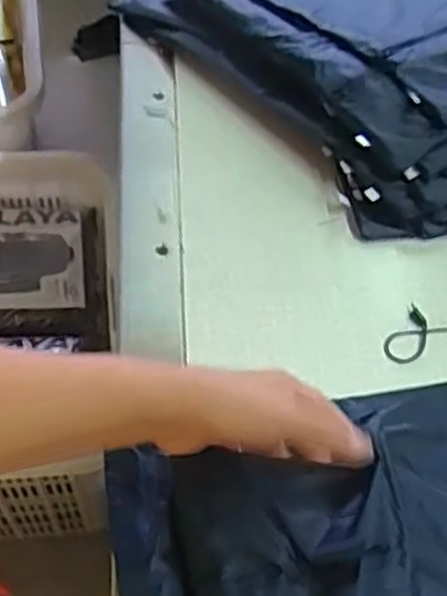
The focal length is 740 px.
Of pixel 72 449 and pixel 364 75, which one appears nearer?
pixel 72 449

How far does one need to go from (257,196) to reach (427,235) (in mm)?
151

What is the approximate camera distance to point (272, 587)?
1.303 feet

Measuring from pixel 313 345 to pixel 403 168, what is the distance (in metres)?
0.177

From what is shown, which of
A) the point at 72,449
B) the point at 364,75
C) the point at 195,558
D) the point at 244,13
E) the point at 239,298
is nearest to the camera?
the point at 72,449

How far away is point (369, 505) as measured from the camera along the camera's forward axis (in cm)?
42.5

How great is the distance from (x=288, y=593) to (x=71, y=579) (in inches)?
35.44

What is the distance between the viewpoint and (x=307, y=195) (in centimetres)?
67.2

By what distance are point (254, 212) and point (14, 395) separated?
1.136 feet

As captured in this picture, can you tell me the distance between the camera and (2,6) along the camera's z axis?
66.21 inches

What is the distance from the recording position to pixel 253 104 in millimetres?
750

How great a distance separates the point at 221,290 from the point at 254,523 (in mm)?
229

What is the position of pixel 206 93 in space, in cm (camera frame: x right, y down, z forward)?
(-1.5, -19.0, 75.7)

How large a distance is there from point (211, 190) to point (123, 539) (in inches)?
13.06

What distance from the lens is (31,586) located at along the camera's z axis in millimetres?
1188

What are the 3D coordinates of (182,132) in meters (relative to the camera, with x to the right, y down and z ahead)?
(-0.037, -0.149, 0.729)

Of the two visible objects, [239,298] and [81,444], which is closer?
[81,444]

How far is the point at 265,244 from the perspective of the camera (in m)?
0.641

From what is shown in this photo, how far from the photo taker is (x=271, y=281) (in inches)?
24.27

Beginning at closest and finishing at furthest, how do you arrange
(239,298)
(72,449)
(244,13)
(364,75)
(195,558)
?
(72,449) → (195,558) → (239,298) → (364,75) → (244,13)

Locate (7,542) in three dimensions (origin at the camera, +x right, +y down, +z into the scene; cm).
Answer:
(-36.5, 41.0, 121.6)

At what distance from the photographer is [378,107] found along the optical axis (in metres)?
0.657
